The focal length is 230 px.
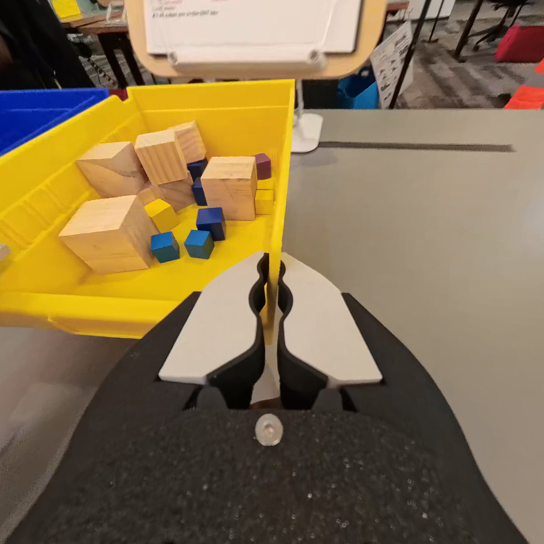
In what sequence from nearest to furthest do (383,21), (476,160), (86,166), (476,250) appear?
(86,166), (476,250), (383,21), (476,160)

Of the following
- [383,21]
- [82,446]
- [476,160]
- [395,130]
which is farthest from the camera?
[395,130]

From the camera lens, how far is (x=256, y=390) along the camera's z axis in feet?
0.593

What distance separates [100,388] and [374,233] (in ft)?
0.936

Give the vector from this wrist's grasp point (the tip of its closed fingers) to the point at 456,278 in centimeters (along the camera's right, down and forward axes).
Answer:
(18.8, 1.7, 8.8)

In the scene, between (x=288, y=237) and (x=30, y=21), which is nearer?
(x=288, y=237)

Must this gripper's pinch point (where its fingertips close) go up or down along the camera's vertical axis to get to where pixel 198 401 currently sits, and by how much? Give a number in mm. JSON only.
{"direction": "down", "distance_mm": 43}

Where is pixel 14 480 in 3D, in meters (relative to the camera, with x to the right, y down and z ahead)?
(-0.175, 0.142, 0.155)

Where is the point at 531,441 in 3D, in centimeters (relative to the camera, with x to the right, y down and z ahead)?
(17.3, 11.3, 15.2)

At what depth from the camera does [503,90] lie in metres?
2.258

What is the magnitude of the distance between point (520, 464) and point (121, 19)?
10.297ft

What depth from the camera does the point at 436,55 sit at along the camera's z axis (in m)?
3.120

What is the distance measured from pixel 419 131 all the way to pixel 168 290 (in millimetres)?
512

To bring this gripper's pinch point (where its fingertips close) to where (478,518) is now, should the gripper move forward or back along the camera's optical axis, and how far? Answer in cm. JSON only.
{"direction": "back", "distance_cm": 10.3}

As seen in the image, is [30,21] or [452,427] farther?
[30,21]

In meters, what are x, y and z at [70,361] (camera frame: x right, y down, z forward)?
(-0.179, 0.079, 0.202)

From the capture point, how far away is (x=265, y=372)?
7.42 inches

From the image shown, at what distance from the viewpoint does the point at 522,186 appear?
0.313 meters

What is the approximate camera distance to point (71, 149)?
213 millimetres

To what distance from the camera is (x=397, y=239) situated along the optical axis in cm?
26.9

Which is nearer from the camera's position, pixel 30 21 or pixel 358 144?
pixel 358 144

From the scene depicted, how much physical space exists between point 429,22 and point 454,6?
72.5cm

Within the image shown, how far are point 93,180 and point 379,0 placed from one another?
38.2cm

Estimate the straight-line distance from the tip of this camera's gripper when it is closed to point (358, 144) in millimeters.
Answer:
382

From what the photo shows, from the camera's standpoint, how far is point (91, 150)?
22.4 centimetres

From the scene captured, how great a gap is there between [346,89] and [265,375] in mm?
2482

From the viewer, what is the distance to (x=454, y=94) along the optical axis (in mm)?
2262
